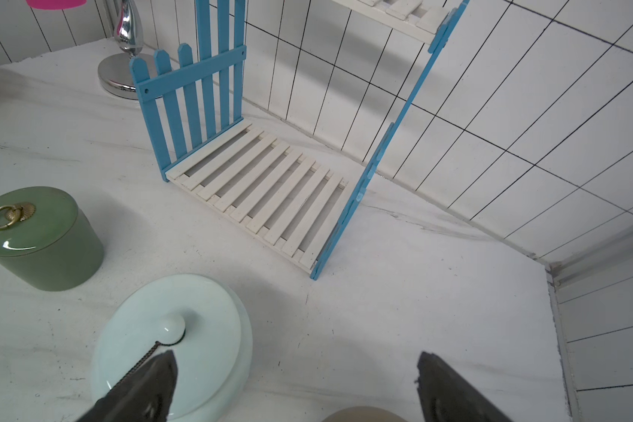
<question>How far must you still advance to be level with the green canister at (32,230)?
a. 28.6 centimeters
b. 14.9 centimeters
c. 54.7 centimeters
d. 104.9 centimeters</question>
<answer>b.</answer>
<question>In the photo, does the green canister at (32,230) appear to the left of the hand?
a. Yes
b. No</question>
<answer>a.</answer>
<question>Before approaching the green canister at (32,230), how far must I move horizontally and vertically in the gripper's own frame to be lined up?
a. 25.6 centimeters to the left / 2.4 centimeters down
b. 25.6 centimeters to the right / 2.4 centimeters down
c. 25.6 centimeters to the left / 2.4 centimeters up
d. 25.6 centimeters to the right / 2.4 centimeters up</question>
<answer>a.</answer>
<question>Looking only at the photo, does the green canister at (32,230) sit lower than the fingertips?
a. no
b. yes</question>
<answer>a.</answer>
